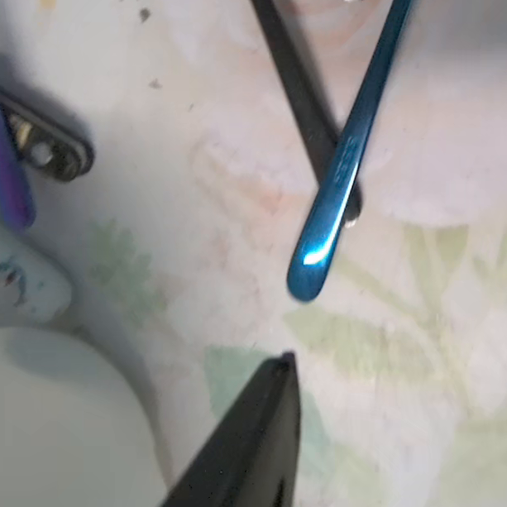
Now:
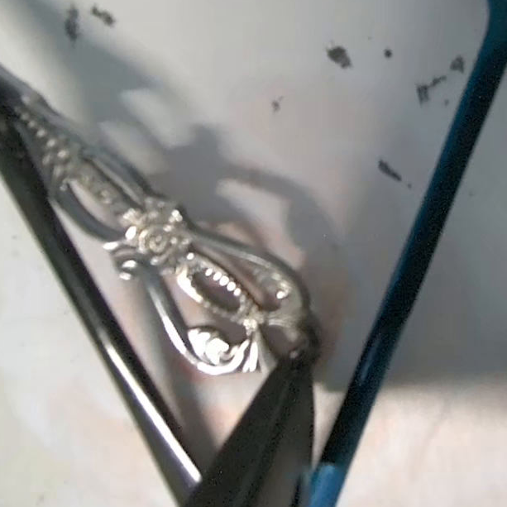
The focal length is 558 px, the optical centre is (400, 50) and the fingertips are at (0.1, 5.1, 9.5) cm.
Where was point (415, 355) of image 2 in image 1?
out of view
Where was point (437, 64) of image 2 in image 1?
out of view
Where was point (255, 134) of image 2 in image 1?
out of view
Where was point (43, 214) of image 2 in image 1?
out of view
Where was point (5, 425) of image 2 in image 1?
[169, 56]
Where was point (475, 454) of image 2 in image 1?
[476, 54]
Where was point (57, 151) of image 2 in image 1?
out of view
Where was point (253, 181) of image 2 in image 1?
out of view
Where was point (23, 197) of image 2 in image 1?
out of view
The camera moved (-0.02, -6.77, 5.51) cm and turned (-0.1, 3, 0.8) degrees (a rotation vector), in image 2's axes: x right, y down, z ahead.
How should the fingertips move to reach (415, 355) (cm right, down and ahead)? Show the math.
In image 1: out of view, so can't triangulate
Depth ≈ 10.0 cm
Right of the camera ≈ 0.3 cm
Down from the camera ≈ 5.1 cm
From the fingertips = (right, down, depth) - fingertips = (0.3, 5.1, 10.0) - (0.1, 5.1, 9.5) = (0.2, 0.0, 0.5) cm
Would closing now pinch that exact spot? yes
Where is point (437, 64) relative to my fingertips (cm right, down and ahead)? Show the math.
In image 1: out of view, so can't triangulate
Depth ≈ 9.3 cm
Right of the camera = (x - centre x) * depth / focal length = (437 - 400) * 9.3 / 558 = 0.6 cm
Down from the camera = (y - centre y) * depth / focal length = (64 - 50) * 9.3 / 558 = 0.2 cm
From the fingertips = (right, down, depth) - fingertips = (0.6, 0.2, 9.3) - (0.1, 5.1, 9.5) = (0.5, -4.9, -0.2) cm
Would closing now pinch that exact spot? no
